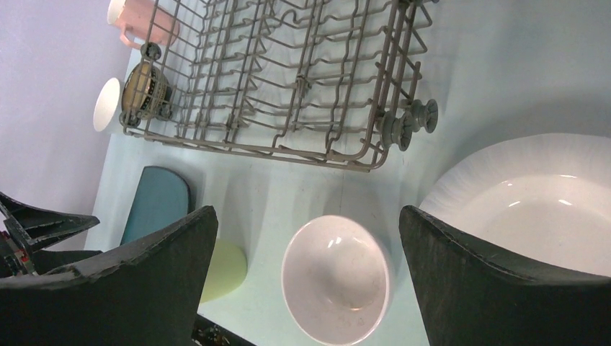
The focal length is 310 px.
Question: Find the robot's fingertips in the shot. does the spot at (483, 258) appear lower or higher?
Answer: lower

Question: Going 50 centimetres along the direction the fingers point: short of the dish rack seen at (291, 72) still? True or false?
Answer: false

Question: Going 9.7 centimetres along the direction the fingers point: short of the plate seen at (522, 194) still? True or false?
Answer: false

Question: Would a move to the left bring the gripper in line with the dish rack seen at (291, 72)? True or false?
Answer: true

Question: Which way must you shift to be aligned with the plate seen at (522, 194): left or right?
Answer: right

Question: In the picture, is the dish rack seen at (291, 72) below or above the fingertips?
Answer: above

